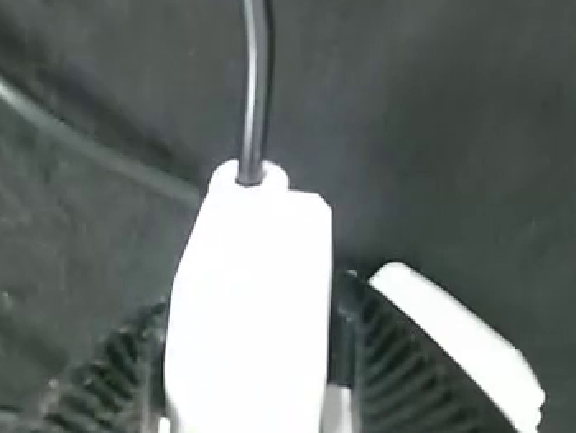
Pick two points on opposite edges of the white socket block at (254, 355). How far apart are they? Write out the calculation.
Physical size ≈ 2.4 cm
Opposite edges: (165, 352), (327, 359)
Apparent size = √((327 - 165)² + (359 - 352)²) = 162 px
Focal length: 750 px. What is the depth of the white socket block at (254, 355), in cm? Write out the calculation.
Distance = focal length × physical size / apparent size = 750 × 2.4 / 162 = 11.1 cm
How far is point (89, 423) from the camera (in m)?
0.10
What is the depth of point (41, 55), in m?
0.16
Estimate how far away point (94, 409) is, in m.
0.10
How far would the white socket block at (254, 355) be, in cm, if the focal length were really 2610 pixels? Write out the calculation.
Distance = focal length × physical size / apparent size = 2610 × 2.4 / 162 = 38.7 cm
